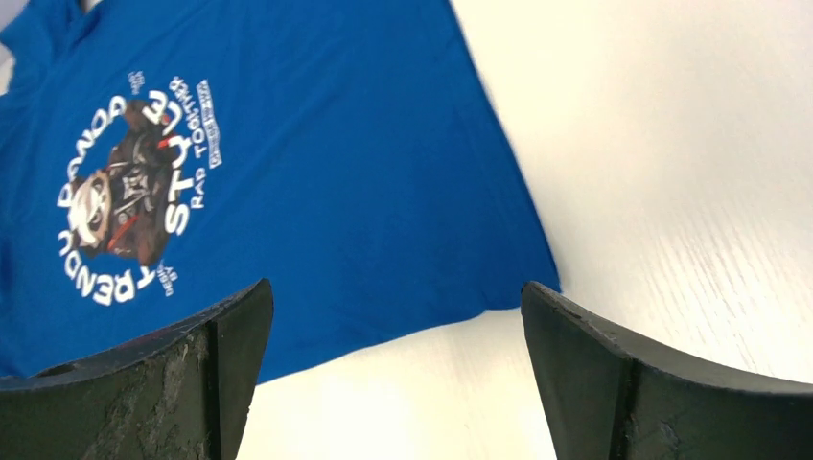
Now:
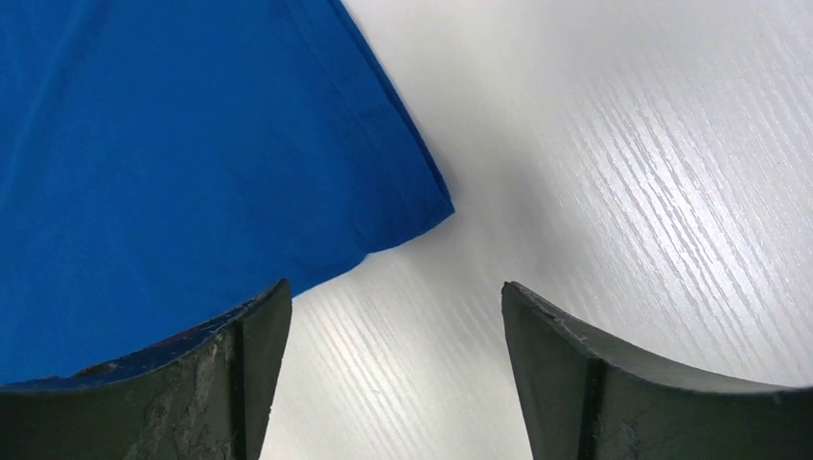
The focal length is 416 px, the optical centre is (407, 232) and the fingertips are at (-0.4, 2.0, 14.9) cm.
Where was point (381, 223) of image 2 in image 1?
[501, 289]
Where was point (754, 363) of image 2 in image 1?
out of view
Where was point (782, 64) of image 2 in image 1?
out of view
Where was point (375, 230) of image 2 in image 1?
[496, 292]
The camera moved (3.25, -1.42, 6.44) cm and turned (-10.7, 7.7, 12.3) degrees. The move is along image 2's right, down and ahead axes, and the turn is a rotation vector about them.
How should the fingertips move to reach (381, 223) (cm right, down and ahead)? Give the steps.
Same point in image 1: (501, 289)
Lens distortion: small
Corrected for the turn = (501, 289) rotated by (10.7, -7.7, -12.3) degrees = (445, 196)
Parallax in x = 445 - 381 = 64 px
Pixels from centre = 445 - 407 = 38 px
Depth = (focal length × move right - pixels from centre × move ahead) / parallax = (416 × 3.25 - 38 × 6.44) / 64 = (1352 - 244.72) / 64 = 1107.28 / 64 = 17.3 cm
Right of the camera = (x - centre x) × depth / focal length = (381 - 407) × 17.3 / 416 = -1.1 cm
Down from the camera = (y - centre y) × depth / focal length = (223 - 232) × 17.3 / 416 = -0.4 cm
From the fingertips = (right, down, depth) - fingertips = (-1.1, -0.4, 17.3) - (-0.4, 2.0, 14.9) = (-0.7, -2.4, 2.4) cm
If I closed now, would that point be between the fingertips? no
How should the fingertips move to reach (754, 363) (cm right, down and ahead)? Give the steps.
Same point in image 1: out of view, so can't triangulate
Estimated depth ≈ 14.3 cm
Right of the camera ≈ 12.2 cm
Down from the camera ≈ 4.6 cm
From the fingertips = (right, down, depth) - fingertips = (12.2, 4.6, 14.3) - (-0.4, 2.0, 14.9) = (12.6, 2.6, -0.6) cm
If I closed now, would that point be between the fingertips? no
